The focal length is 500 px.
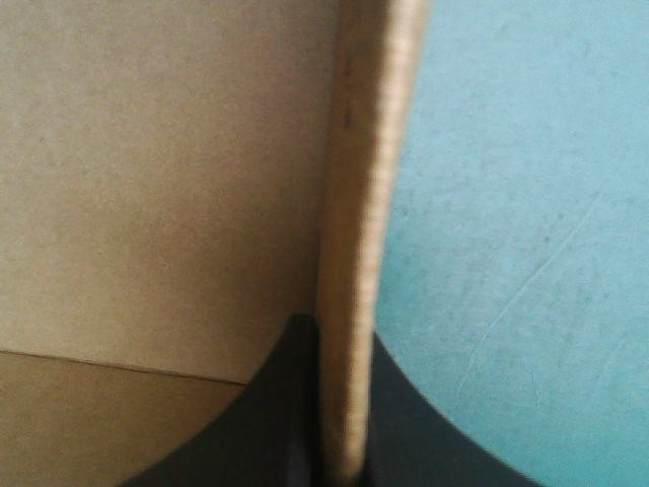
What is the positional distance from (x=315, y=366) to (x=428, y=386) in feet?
0.364

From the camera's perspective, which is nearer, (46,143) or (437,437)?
(437,437)

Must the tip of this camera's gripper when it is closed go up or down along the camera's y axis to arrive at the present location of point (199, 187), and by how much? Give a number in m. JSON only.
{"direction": "up", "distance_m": 0.043}

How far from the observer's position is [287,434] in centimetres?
7.2

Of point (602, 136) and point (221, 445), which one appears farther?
point (602, 136)

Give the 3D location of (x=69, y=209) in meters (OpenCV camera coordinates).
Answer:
(-0.083, -0.003, 0.166)

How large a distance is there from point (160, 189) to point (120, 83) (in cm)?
3.5

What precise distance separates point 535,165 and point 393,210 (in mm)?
55

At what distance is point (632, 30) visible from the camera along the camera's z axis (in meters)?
0.185

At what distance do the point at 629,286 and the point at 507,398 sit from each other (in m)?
0.062

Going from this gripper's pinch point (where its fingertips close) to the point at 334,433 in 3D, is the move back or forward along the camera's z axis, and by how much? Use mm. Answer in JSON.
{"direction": "back", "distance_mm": 46}

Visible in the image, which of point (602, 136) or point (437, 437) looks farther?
point (602, 136)

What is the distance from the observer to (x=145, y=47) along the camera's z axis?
158 mm

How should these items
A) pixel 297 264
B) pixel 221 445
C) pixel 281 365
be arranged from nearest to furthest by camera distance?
pixel 221 445 → pixel 281 365 → pixel 297 264

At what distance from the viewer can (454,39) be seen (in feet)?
0.598

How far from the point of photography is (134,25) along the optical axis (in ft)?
0.517

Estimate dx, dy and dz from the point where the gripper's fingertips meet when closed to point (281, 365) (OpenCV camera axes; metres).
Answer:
(-0.009, -0.005, -0.029)

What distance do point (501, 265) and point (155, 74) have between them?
0.138 meters

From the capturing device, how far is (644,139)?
187mm

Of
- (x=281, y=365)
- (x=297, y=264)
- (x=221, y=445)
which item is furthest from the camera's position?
(x=297, y=264)

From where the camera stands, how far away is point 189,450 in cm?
6.6

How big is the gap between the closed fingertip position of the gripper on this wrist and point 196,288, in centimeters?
6.1

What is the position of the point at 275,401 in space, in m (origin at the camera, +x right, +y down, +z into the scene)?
(-0.008, 0.029, 0.081)

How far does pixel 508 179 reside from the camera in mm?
186

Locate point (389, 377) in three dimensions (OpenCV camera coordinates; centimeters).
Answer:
(1.2, 2.8, 8.9)

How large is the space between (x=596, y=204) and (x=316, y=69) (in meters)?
0.117

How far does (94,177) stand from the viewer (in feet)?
0.537
